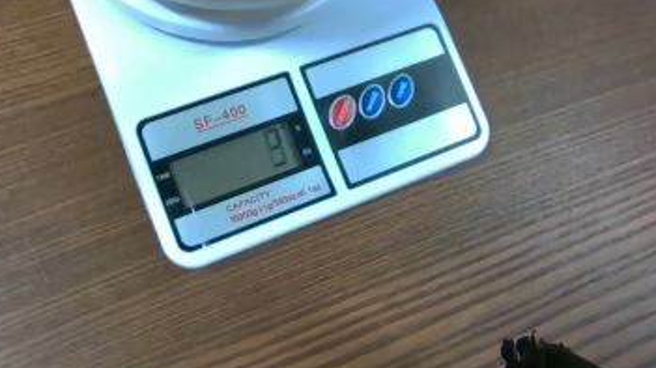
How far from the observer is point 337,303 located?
0.260 meters

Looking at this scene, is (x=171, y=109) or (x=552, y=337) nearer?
(x=171, y=109)

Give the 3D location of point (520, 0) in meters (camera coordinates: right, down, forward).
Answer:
(0.097, -0.094, 0.320)

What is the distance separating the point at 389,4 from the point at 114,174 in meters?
0.142

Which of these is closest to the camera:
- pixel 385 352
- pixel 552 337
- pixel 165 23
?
pixel 165 23

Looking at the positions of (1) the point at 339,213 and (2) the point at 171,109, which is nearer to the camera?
(2) the point at 171,109

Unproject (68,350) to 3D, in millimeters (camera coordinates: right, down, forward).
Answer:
(-101, 65, 227)

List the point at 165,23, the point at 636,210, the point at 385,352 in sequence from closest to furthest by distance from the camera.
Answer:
the point at 165,23 → the point at 385,352 → the point at 636,210

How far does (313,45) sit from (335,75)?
1.6 centimetres

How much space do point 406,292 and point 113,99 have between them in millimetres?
147

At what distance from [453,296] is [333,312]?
0.176 feet

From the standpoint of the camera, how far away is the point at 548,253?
29.0 centimetres

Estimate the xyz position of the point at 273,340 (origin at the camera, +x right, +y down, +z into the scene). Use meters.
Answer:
(-0.023, 0.064, 0.249)

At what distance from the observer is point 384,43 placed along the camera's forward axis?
0.880ft

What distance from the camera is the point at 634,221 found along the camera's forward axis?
12.01 inches

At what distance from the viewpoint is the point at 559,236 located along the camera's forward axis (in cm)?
29.3

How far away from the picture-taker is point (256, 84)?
0.818ft

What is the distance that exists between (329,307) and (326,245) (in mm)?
26

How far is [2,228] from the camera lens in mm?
231

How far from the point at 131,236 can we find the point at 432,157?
5.18 inches

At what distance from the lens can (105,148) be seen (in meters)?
0.249

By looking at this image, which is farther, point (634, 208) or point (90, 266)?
point (634, 208)

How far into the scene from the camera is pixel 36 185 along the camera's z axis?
9.36 inches
